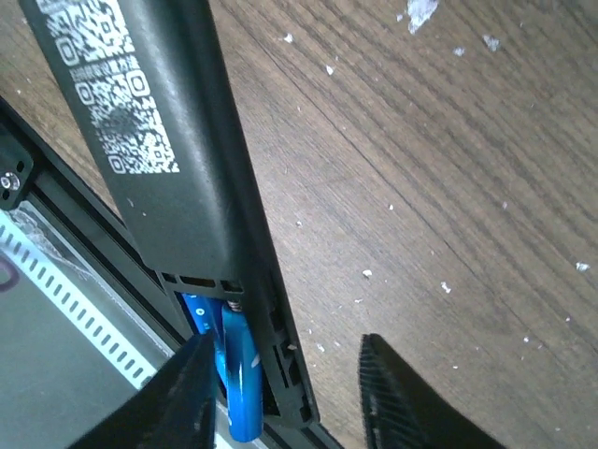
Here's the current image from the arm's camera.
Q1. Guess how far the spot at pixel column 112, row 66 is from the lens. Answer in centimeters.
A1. 6 cm.

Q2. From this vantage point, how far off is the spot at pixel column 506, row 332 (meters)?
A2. 0.24 m.

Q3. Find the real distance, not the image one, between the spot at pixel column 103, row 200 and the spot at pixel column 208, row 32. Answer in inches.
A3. 11 in.

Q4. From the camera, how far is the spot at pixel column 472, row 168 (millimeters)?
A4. 218 mm.

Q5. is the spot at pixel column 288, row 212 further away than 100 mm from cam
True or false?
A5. True.

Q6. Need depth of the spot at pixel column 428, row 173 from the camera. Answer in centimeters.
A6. 23 cm.

